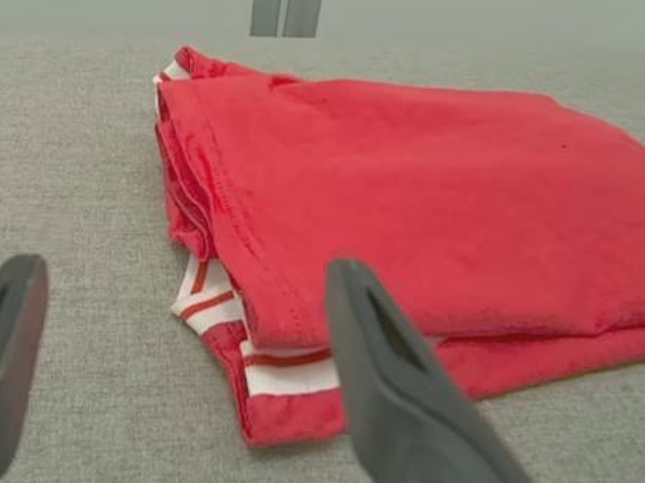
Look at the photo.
The distance from the camera to point column 10, row 85 comes out to 36.2 cm.
Between point column 479, row 445 and point column 143, row 133, the one lying at greater depth is point column 143, row 133.
The distance separating point column 10, row 85 and point column 363, row 206 is roughly 22.7 cm.
The z-distance from the camera to point column 477, row 272 is 24.9 cm.
A straight line from point column 477, row 272 to point column 150, row 339 would be 11.2 cm long.
From the viewpoint of this photo, point column 70, row 248 is 25.7 cm away.
Point column 363, row 206 sits 25.6 cm from the camera.
